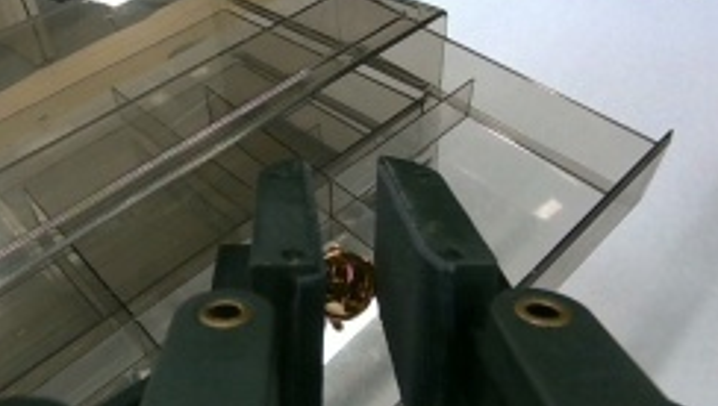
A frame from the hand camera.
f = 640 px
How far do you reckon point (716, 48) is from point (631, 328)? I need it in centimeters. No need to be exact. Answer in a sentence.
The estimated distance from point (631, 328) to point (716, 48) is 22cm.
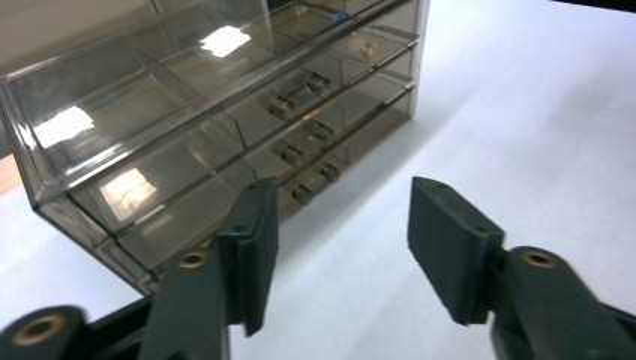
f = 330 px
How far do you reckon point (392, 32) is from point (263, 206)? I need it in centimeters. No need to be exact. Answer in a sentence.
The estimated distance from point (263, 206) to point (392, 32) is 19cm.
